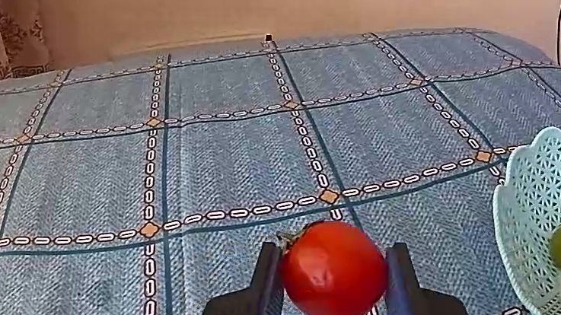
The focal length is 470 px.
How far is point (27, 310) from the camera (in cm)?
22.9
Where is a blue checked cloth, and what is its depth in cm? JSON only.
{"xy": [58, 217], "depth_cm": 29.4}
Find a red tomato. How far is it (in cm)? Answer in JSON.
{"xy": [333, 272], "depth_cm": 11.2}
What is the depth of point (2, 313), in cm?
22.3
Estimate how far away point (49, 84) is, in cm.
46.4
